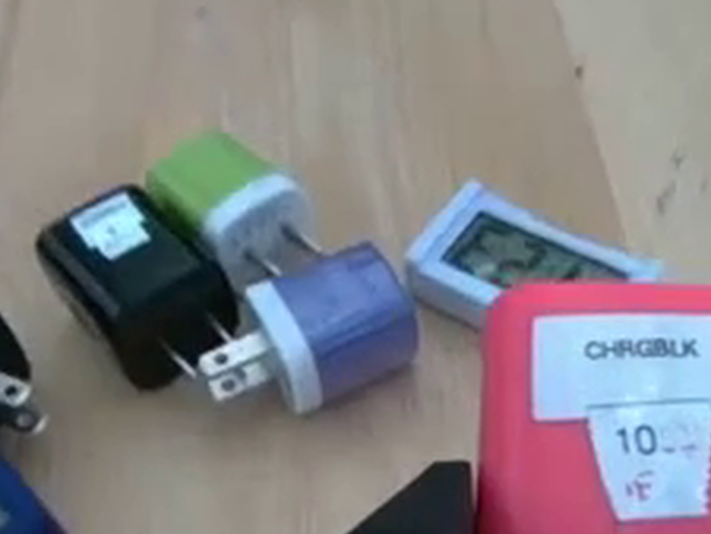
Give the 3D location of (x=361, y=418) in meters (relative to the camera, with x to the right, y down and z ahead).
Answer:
(0.002, 0.038, 0.258)

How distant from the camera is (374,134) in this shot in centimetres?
32.6

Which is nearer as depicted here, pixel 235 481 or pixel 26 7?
pixel 235 481

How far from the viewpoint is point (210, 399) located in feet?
0.876

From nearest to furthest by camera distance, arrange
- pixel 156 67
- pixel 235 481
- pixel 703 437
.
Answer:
pixel 703 437 < pixel 235 481 < pixel 156 67

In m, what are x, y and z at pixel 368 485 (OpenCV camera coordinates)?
(0.004, 0.053, 0.246)

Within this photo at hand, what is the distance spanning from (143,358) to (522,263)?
9.8 cm

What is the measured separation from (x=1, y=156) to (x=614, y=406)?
10.76 inches

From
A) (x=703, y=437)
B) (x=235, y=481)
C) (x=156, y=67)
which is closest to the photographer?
(x=703, y=437)

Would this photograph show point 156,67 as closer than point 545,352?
No

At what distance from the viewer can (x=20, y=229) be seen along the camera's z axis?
0.314m

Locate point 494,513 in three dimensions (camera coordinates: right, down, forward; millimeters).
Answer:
(14, 24, 98)

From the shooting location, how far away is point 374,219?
30.3cm

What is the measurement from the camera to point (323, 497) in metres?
0.246

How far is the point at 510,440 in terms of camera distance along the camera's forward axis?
0.101 metres

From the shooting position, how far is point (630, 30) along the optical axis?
349 millimetres

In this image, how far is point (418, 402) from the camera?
260 millimetres

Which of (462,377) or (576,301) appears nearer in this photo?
(576,301)

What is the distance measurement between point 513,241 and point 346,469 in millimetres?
76

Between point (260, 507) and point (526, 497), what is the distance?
0.157m

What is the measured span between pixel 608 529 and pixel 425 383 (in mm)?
169

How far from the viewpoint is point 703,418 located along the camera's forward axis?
9.9 centimetres

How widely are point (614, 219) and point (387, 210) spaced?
6.7 cm
